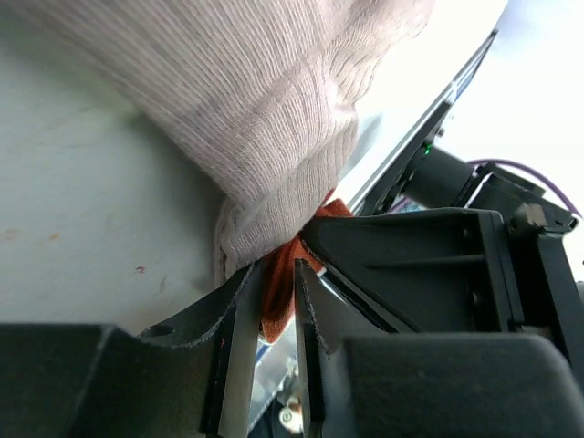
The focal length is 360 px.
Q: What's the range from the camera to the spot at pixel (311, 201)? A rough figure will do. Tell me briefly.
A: The depth is 145 millimetres.
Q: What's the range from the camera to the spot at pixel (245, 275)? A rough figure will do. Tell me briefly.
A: The depth is 127 millimetres.
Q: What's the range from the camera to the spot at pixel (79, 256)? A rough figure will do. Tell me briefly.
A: The depth is 70 millimetres.
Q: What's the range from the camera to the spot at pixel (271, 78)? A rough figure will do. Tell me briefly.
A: The depth is 84 millimetres.
